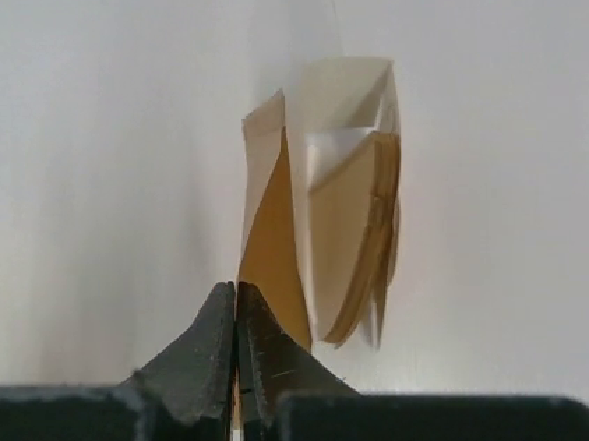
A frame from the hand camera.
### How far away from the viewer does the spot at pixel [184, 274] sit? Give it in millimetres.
Approx. 418 mm.

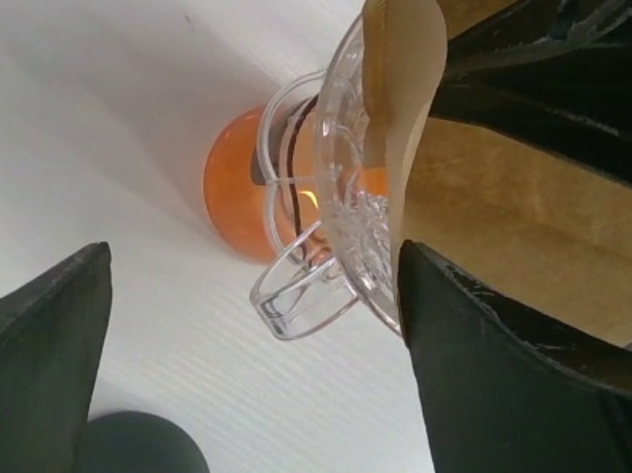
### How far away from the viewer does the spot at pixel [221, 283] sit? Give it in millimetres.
Approx. 343 mm.

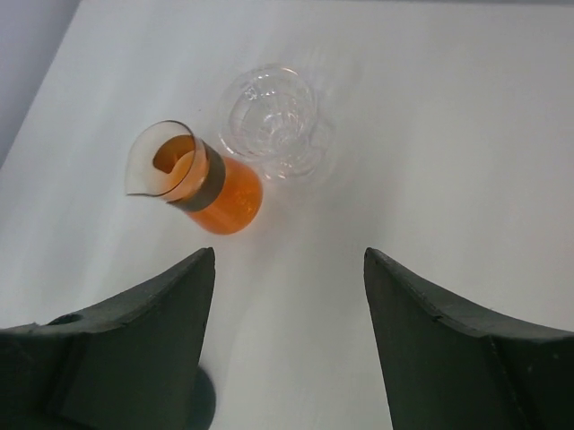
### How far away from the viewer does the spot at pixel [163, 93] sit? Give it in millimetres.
Approx. 495 mm.

